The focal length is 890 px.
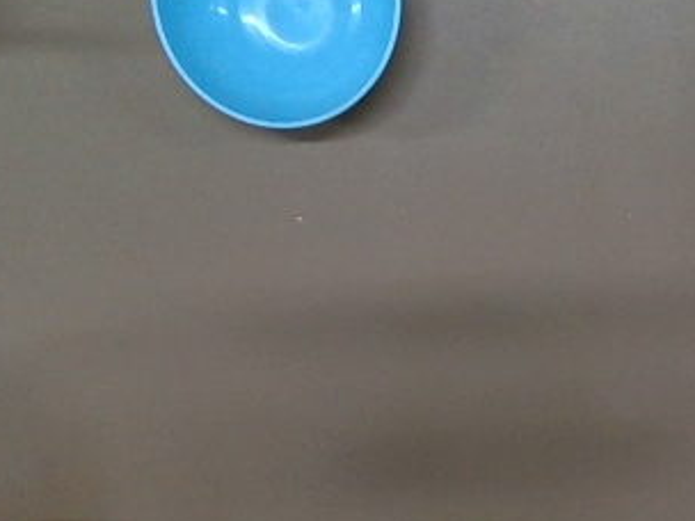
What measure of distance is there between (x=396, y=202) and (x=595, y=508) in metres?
0.24

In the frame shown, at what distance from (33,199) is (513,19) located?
318 millimetres

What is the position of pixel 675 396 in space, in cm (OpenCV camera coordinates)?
(21.3, 8.8, 54.8)

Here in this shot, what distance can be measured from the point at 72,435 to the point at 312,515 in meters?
0.17

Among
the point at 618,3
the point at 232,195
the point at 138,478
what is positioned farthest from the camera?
the point at 138,478

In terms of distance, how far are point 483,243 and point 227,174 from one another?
0.537ft

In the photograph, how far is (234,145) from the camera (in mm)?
571

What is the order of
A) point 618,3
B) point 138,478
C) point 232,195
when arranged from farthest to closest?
point 138,478 > point 232,195 > point 618,3

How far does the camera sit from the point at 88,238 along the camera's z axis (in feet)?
1.96

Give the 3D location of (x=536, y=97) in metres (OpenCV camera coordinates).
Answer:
(0.113, -0.097, 0.532)

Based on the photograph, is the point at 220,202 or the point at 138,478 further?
the point at 138,478

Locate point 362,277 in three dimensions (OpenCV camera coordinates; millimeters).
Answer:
(11, 12, 571)

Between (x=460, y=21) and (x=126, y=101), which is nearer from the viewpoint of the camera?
(x=460, y=21)

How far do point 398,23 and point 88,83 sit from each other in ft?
0.67

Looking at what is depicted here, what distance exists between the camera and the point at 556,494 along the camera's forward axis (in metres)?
0.57

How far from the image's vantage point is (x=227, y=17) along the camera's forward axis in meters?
0.54

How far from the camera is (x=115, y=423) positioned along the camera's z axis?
2.035ft

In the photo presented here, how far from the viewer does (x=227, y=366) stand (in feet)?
1.96

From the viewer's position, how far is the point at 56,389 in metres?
0.62

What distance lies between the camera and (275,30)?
1.773 feet

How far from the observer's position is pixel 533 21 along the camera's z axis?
0.53 meters

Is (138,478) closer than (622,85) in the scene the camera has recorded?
No

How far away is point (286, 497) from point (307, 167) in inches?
8.81
